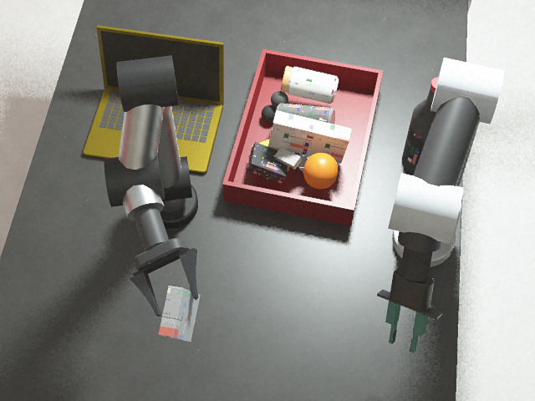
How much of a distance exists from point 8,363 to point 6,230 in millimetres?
1025

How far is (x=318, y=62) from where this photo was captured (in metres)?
2.143

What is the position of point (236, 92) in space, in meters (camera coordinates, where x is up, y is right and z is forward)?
(0.270, -0.076, 2.190)

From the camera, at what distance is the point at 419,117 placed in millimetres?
1905

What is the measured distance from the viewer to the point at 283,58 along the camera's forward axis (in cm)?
216.2

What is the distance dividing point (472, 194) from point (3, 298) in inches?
62.07

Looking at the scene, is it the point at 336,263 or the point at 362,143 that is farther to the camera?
the point at 362,143

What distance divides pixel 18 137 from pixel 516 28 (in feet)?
5.953

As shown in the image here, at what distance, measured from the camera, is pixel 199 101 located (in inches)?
85.08

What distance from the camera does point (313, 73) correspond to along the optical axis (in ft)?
6.794

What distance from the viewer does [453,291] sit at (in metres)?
1.916

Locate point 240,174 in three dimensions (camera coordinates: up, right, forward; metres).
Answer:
(0.062, -0.064, 2.066)

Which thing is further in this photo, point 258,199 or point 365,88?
point 365,88

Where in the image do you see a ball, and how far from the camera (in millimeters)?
(278, 98), 2088 millimeters

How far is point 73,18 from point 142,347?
175.0cm

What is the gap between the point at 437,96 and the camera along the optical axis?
64.38 inches

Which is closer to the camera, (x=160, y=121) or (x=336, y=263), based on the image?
(x=160, y=121)

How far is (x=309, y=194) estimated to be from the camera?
80.23 inches
